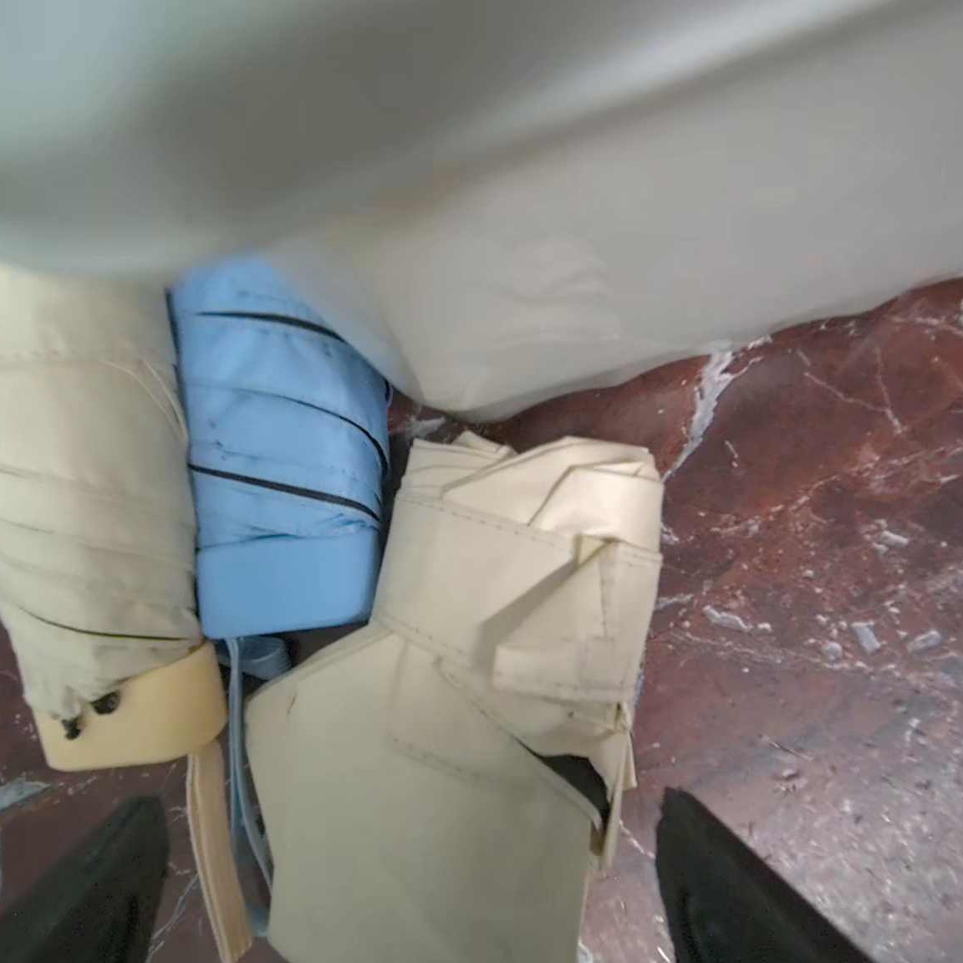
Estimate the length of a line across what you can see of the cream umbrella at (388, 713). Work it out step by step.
True size ≈ 9.5 cm
Opposite edges: (252, 697), (631, 743)
Size in the image = √((631 - 252)² + (743 - 697)²) = 382 px
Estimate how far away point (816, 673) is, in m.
0.14
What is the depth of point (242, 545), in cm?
15.2
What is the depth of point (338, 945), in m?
0.12
